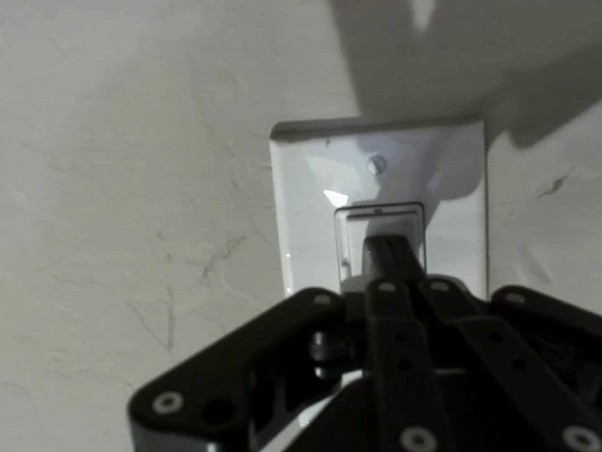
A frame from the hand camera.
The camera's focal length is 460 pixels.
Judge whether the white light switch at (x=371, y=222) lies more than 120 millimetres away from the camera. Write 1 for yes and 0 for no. 1
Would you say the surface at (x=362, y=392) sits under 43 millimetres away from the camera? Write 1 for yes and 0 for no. 0
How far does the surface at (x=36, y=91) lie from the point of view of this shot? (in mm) Roughly 188 millimetres from the viewpoint.
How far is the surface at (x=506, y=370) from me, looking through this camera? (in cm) 8.7 centimetres from the camera.
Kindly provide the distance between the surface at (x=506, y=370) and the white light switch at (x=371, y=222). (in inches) It's about 3.6 inches.
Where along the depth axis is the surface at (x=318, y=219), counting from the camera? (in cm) I'd estimate 17.8 centimetres.
